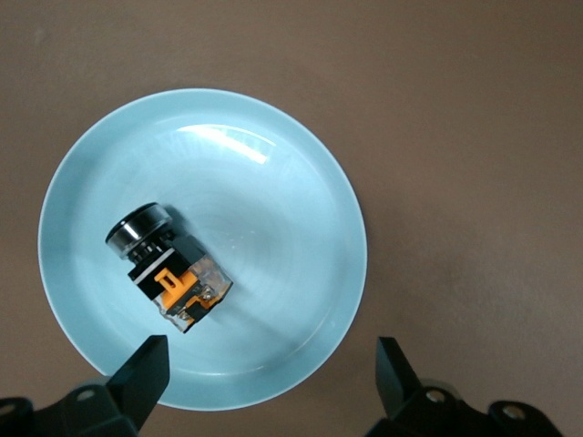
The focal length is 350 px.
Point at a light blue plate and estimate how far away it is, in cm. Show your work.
Location: (272, 181)
Endpoints: (55, 173), (351, 323)
Apparent size = sqrt((351 - 55)^2 + (323 - 173)^2) = 332 px
Physical size ≈ 18.7 cm
Depth = focal length * physical size / apparent size = 350 * 18.7 / 332 = 19.7 cm
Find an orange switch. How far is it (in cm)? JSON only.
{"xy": [169, 268], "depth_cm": 18.3}
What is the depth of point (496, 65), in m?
0.202
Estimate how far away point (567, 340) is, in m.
0.223
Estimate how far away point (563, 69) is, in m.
0.202
